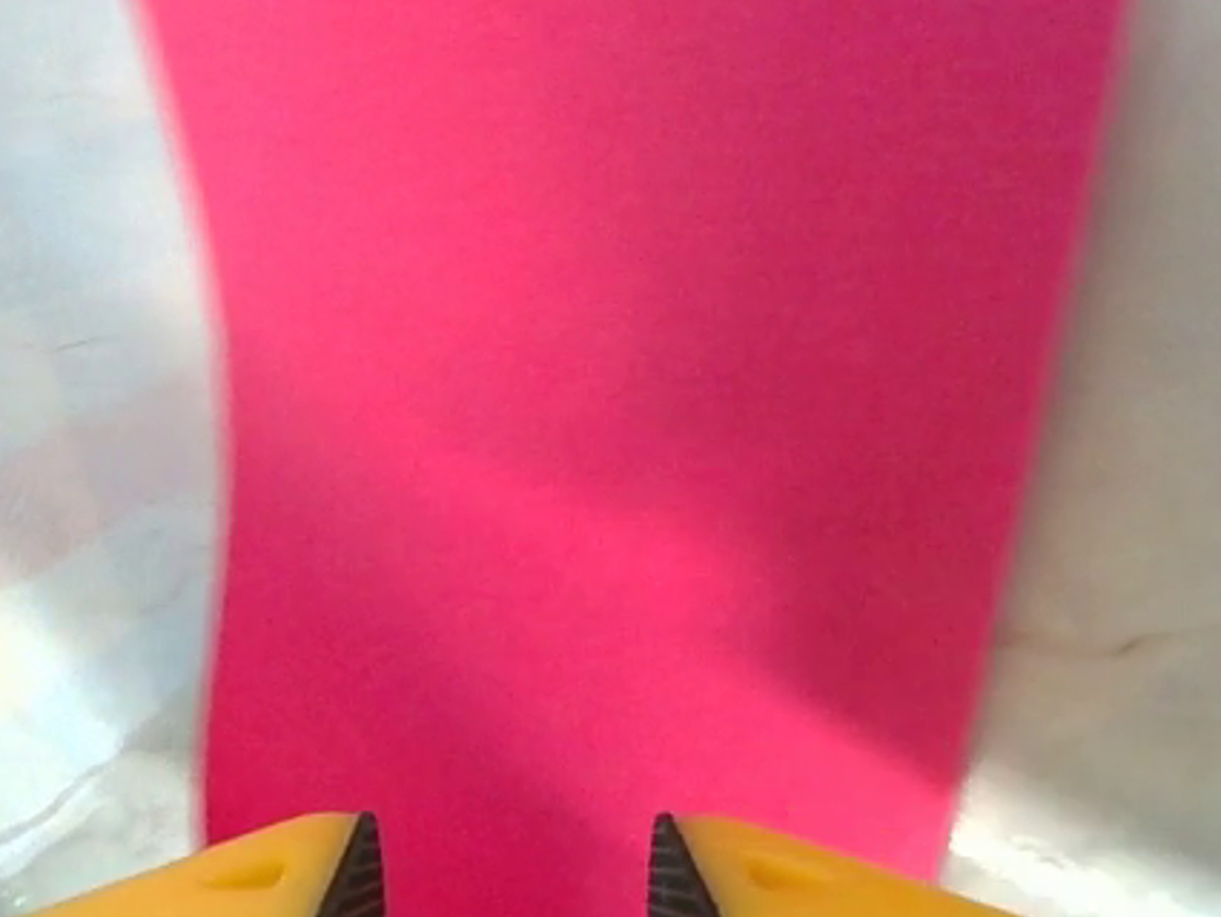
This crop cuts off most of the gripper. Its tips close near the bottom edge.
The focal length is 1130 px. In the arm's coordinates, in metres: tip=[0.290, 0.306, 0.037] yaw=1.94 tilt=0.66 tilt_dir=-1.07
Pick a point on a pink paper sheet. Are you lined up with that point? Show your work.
Pink paper sheet: pixel (643, 259)
Where the gripper would land if it went straight down: (687, 684)
Gap right in the picture ≈ -0.007 m
Gap up in the picture ≈ 0.043 m
Picture right, in the arm's axes = (cos(yaw), sin(yaw)) = (cos(1.94), sin(1.94)) = (-0.361, 0.933)
Picture up, in the arm's axes = (-sin(yaw), cos(yaw)) = (-0.933, -0.361)
Move = gap right * picture right + gap up * picture up = -0.007 * (-0.361, 0.933) + 0.043 * (-0.933, -0.361) = (-0.038, -0.022) m
New position = tip + move = (0.290, 0.306) + (-0.038, -0.022) = (0.252, 0.284) m
Length of the move = sqrt((-0.038)^2 + (-0.022)^2) = 0.044 m
Lined up (within 0.02 m)? 0.044 >= 0.02, so no
